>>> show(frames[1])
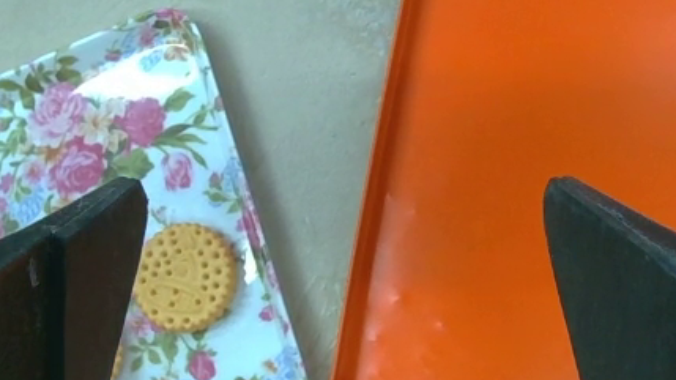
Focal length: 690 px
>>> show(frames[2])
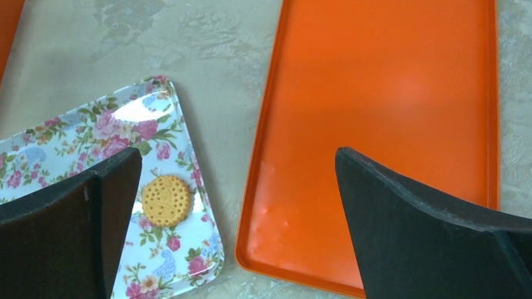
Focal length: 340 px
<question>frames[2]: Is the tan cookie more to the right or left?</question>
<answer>Left.</answer>
